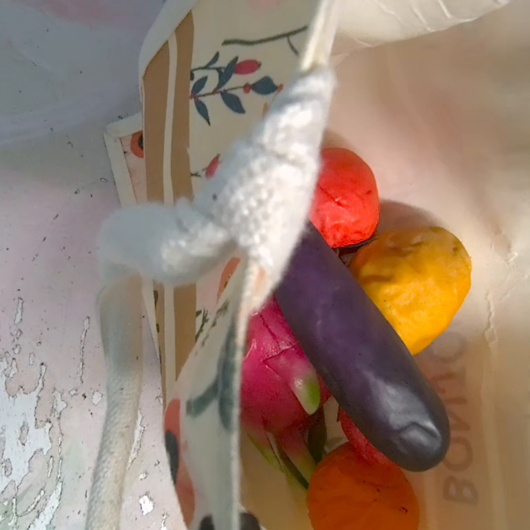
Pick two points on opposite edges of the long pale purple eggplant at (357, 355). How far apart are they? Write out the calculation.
Real size ~ 4.2 cm
Edges: (324, 380), (393, 329)
Apparent size = sqrt((393 - 324)**2 + (380 - 329)**2) = 86 px
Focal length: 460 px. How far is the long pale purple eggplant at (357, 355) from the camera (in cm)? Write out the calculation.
Depth = focal length * real size / apparent size = 460 * 4.2 / 86 = 22.5 cm
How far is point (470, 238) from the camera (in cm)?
27.5
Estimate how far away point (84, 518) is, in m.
0.318
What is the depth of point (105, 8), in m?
0.361
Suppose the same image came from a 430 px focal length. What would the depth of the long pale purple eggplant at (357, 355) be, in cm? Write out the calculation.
Depth = focal length * real size / apparent size = 430 * 4.2 / 86 = 21.0 cm
